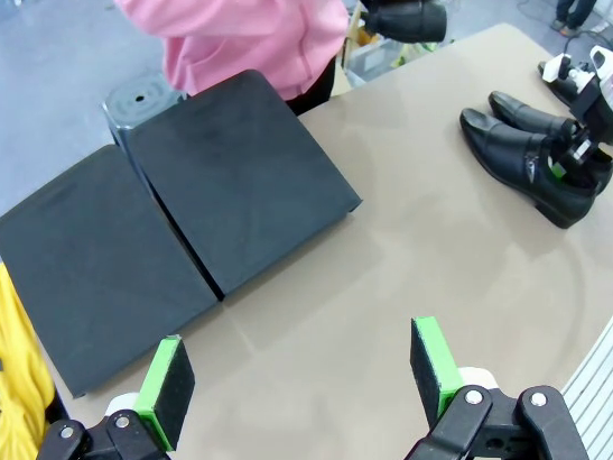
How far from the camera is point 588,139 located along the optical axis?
0.47 meters

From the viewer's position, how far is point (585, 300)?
0.53 m

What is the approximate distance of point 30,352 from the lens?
70.5 centimetres

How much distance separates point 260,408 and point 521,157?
1.731ft

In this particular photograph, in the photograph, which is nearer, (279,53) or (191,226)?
(191,226)

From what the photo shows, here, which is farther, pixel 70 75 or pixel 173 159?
pixel 70 75

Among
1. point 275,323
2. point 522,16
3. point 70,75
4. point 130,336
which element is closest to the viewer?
point 130,336

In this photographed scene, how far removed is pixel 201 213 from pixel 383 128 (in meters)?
0.35

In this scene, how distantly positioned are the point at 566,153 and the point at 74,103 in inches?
92.85

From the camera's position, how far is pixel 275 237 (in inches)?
19.45

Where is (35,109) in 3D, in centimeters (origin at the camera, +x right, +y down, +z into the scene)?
(-163.2, -72.6, 199.1)

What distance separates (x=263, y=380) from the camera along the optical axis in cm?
47.7

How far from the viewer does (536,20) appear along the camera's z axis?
100.69 inches

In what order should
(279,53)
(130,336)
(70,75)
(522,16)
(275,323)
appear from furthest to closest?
1. (522,16)
2. (70,75)
3. (279,53)
4. (275,323)
5. (130,336)

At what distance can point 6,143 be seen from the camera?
6.136 ft

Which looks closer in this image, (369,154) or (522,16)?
(369,154)

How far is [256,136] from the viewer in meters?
0.53

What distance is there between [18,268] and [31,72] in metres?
2.55

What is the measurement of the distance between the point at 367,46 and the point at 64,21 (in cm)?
232.8

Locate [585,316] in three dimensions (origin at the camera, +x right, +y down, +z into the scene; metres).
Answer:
(0.433, 0.135, 0.515)

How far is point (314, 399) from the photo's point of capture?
467mm

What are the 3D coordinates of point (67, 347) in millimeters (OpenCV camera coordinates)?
(-281, 140, 409)

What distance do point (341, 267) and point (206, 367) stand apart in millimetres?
222
